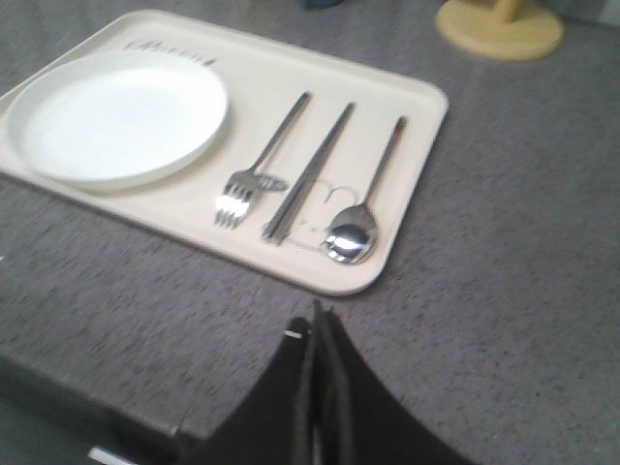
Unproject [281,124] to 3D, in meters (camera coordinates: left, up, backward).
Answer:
(0.024, 0.090, -0.445)

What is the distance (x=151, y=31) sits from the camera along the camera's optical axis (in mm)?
548

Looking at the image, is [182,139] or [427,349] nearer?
[427,349]

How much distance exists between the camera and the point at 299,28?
0.58 m

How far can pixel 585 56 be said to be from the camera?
56.0cm

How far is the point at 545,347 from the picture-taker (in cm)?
30.8

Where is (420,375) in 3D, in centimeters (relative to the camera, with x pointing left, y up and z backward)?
(-6.9, -9.4, -29.2)

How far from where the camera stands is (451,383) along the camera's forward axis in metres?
0.29

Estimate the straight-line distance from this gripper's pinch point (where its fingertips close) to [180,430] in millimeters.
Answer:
184

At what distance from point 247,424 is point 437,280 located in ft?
0.94

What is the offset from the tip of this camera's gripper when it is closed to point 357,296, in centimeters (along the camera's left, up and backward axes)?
(-3.2, -2.0, -21.2)

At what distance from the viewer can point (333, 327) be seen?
10.5 centimetres

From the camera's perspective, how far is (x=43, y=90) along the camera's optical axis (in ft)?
1.48

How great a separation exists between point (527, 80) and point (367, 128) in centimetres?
20.4

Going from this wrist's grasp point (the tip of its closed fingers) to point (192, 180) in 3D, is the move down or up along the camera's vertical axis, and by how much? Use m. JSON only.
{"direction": "up", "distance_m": 0.065}

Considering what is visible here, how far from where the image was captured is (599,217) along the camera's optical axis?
38.7 cm

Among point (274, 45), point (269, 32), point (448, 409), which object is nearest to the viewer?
point (448, 409)

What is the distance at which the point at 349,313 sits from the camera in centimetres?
31.9

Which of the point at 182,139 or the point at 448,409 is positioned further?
the point at 182,139

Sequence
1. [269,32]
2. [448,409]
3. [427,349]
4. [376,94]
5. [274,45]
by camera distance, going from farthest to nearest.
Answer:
[269,32] → [274,45] → [376,94] → [427,349] → [448,409]

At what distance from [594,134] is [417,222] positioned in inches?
8.80

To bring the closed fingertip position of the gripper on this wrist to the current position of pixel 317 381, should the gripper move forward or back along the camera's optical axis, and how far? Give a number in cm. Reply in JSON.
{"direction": "back", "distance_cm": 2.5}

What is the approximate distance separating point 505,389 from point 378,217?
0.493ft

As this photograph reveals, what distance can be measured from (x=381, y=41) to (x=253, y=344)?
1.341 feet

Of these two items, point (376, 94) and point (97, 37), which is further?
point (97, 37)

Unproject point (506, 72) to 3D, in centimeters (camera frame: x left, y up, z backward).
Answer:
(-21.9, 16.4, -53.0)

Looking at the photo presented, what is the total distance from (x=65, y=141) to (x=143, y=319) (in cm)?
19.8
